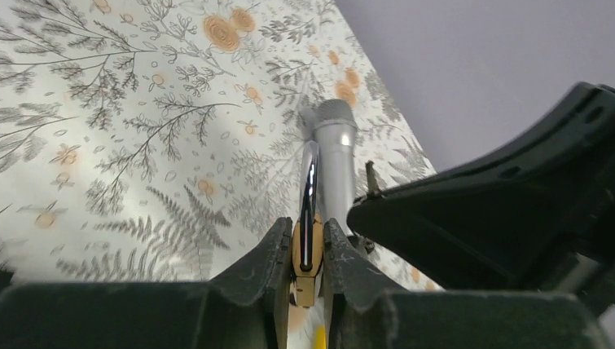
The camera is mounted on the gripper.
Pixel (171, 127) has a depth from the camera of 28.1 cm.
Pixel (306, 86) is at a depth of 41.7 cm.
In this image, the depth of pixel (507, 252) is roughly 14.7 cm.
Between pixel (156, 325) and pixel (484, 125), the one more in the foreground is pixel (156, 325).
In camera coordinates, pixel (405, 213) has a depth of 16.7 cm.
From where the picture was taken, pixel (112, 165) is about 24.2 cm away.
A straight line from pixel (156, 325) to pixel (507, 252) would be 15.4 cm long.
